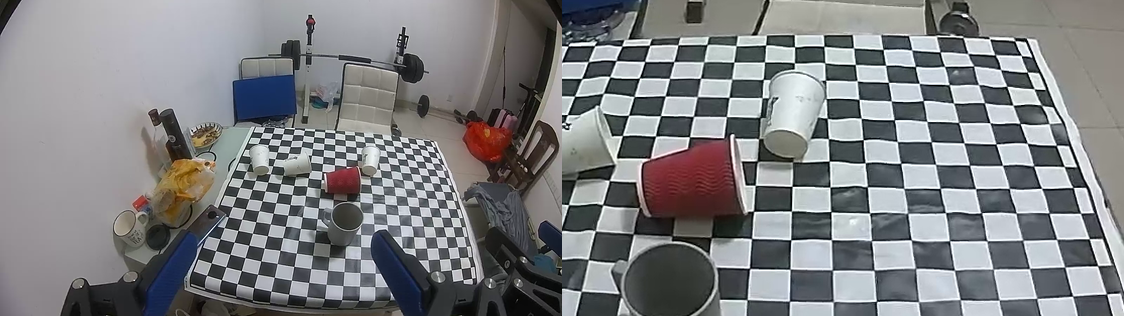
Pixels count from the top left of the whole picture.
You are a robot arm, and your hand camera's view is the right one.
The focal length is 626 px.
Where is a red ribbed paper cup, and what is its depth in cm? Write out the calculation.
Pixel: (693, 177)
Edges: (638, 189), (745, 176)
Span in pixels = √((745 - 638)² + (189 - 176)²) = 108 px
Real span ≈ 11.6 cm
Depth = focal length × real span / span in pixels = 626 × 11.6 / 108 = 67.2 cm
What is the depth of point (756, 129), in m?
0.796
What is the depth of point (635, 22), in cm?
151.6
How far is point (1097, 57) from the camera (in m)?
2.161
